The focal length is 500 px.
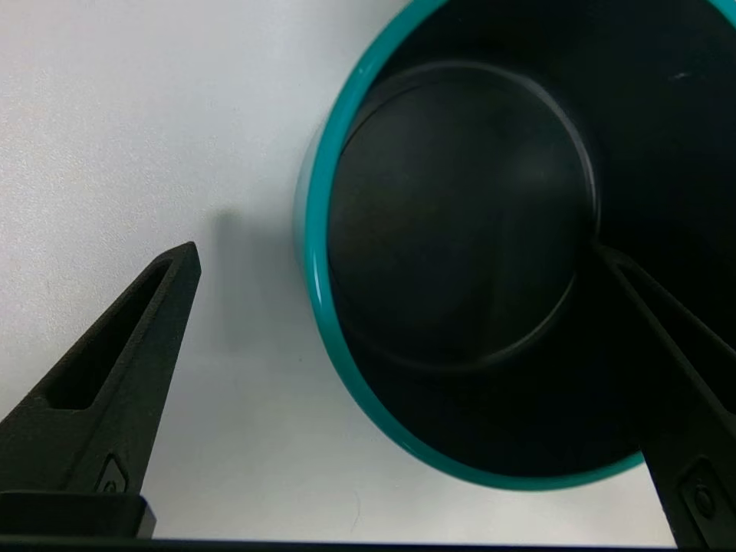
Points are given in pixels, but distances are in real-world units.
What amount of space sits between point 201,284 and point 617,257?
0.369 ft

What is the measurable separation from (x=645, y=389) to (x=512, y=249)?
8.2 centimetres

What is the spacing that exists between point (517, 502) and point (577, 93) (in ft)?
0.489

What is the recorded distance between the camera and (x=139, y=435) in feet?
0.269

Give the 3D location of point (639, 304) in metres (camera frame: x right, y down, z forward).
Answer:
(0.052, 0.006, 0.097)

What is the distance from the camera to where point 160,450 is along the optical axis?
0.154m

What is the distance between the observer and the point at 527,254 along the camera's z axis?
0.561 feet

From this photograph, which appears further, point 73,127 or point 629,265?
point 73,127

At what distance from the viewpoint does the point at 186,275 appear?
11.0 centimetres

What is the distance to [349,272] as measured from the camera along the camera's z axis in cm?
15.8

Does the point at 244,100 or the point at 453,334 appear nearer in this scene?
the point at 244,100

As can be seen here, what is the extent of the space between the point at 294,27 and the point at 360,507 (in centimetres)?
16.0

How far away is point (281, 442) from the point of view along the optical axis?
0.164m

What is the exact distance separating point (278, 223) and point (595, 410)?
0.341ft

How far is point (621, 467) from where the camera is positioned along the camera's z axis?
117 mm

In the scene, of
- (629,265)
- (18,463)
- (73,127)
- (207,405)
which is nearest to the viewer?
(18,463)

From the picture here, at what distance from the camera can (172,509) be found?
15.8 cm

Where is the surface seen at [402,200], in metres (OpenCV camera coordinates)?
(0.011, -0.024, 0.158)

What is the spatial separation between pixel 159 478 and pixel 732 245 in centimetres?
17.6

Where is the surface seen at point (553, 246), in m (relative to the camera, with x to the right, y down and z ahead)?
(0.063, -0.010, 0.172)

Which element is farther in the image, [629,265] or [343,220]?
[343,220]

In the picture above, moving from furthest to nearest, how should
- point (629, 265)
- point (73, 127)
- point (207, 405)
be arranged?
1. point (207, 405)
2. point (73, 127)
3. point (629, 265)

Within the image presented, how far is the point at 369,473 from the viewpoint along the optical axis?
0.175 meters
